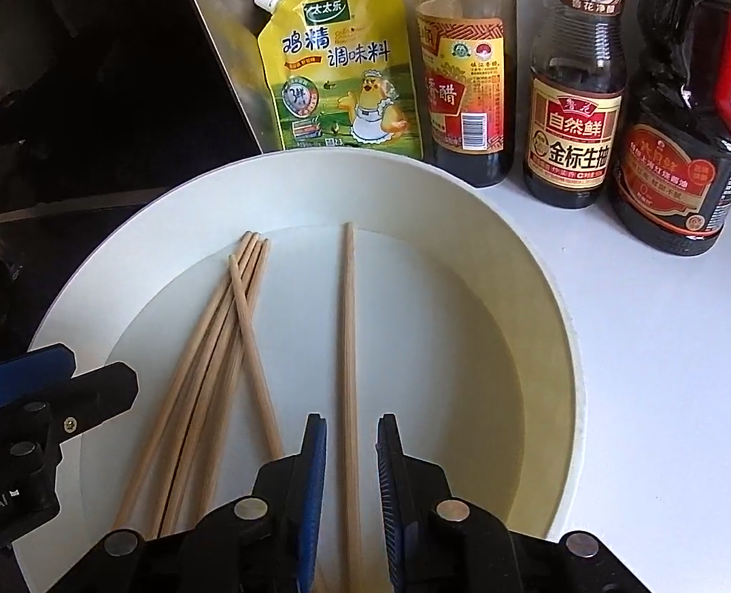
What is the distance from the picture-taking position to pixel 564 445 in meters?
0.12

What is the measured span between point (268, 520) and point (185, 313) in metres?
0.21

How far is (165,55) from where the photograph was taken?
0.836 feet

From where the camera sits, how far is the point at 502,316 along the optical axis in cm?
20.3

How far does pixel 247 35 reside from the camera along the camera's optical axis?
11.08 inches

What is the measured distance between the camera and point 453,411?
0.19 meters

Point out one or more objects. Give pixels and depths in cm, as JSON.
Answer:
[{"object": "tabletop", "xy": [687, 313], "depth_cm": 21.6}]

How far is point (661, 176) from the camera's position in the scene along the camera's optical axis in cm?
20.9

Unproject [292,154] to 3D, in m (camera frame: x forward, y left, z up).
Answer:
(0.238, 0.043, 0.085)

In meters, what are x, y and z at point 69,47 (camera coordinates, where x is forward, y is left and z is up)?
(0.250, 0.255, 0.228)

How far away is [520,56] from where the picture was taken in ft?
0.79

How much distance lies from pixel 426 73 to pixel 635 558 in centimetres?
31.3

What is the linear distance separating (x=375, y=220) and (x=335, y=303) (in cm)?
5.8

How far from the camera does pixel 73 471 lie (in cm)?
19.5

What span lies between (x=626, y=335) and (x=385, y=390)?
0.498 feet

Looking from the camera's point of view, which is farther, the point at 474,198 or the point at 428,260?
the point at 428,260

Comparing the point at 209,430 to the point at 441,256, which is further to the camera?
the point at 441,256

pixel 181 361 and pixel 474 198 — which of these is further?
pixel 181 361
